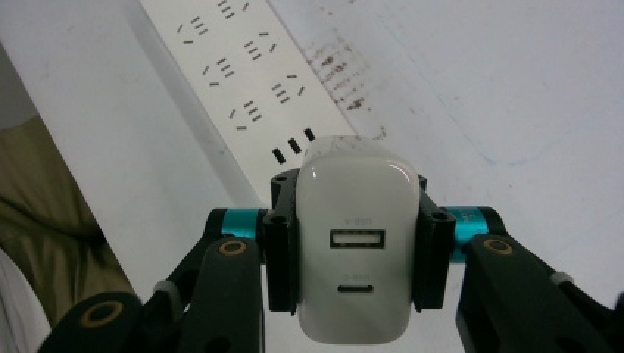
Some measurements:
### Camera-to-white USB charger near (358,246) range, in inches? Reply in plain English.
3.3 in.

### Range to point (477,247), in inches? Reply in plain English.
Around 2.8 in.

### Which of these is closer to the viewer: point (277,69) or point (554,322)? Reply in plain English.
Point (554,322) is nearer.

### At what distance from the camera does the power strip near (250,81) appear, in inches? Reply in plain English.
9.7 in or so.

### Please estimate how far the white USB charger near (358,246) lies from the power strip near (250,81). [inches] Reply in plain English.
My estimate is 7.8 in.

### How far away from the viewer does point (449,111) sit, in inches? Reply in plain English.
10.5 in.

### What distance separates point (403,146) from the camera, in inches? Reply in plain English.
The camera is 10.5 in from point (403,146).

